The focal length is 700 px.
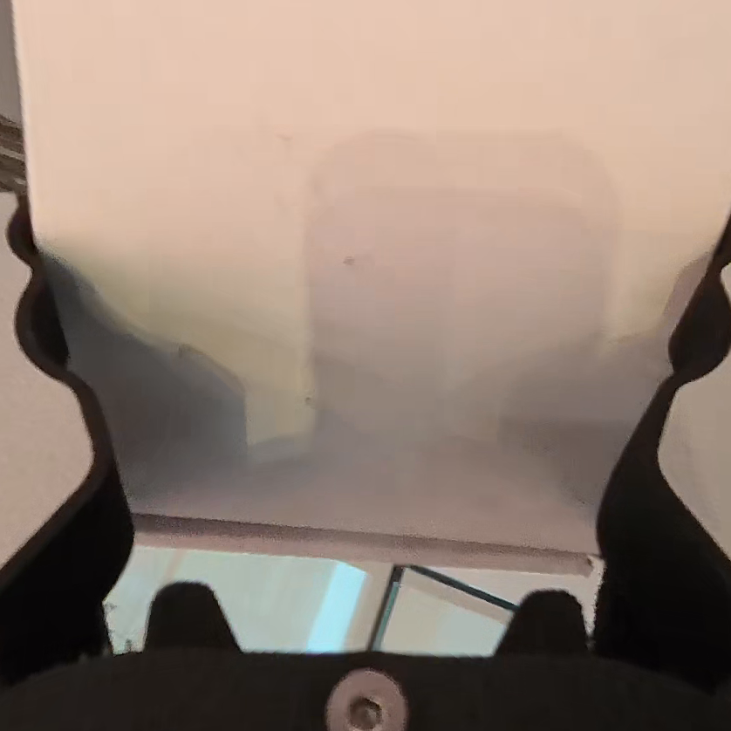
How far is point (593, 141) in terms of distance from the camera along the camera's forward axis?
3.68 inches

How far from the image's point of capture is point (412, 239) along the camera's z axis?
10.4 cm

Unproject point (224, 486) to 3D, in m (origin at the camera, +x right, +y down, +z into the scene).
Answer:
(-0.026, 0.020, 0.140)

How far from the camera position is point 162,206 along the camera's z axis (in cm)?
10.0

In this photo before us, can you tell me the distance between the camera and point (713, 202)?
0.099 meters

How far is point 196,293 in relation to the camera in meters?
0.110

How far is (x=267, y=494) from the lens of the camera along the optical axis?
0.462 ft

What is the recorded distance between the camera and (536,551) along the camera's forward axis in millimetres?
151

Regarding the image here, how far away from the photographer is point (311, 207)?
0.329 ft

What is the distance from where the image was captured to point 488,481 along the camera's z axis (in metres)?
0.139
